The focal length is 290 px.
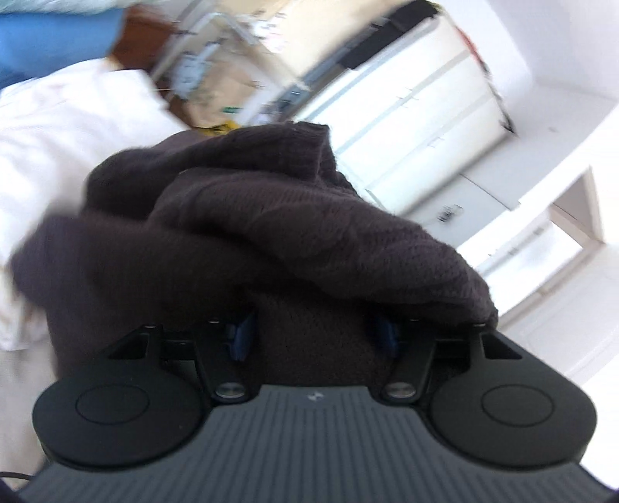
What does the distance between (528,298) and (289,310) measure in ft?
8.345

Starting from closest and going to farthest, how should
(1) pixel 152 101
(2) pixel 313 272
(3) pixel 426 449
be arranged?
(3) pixel 426 449
(2) pixel 313 272
(1) pixel 152 101

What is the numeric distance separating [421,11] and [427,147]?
0.953 metres

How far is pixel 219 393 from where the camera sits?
0.202 feet

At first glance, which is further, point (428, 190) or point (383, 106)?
point (428, 190)

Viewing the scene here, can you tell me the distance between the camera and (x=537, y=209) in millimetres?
1358

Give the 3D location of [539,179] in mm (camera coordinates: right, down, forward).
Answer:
(1340, -395, 1303)

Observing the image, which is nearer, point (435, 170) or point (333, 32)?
point (333, 32)

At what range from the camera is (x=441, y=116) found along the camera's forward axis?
5.420 feet

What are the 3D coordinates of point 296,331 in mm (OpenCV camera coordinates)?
(-6, 30, 98)

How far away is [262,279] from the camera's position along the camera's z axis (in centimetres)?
9.8

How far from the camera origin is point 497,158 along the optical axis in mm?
1729

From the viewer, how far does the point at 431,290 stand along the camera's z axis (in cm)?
8.3

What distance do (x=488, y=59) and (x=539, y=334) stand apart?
7.173 feet

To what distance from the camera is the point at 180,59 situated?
45.39 inches

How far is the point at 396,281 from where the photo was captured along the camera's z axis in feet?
0.274

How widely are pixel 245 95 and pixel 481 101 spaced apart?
5.139 ft

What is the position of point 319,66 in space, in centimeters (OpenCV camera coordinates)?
(3.0, -110.6, 153.8)

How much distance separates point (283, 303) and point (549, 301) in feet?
8.134

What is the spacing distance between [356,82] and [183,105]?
98.3cm

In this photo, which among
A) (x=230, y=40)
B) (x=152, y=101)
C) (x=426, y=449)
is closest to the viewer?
(x=426, y=449)

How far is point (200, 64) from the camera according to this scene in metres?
1.154

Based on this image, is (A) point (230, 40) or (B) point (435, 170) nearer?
(A) point (230, 40)
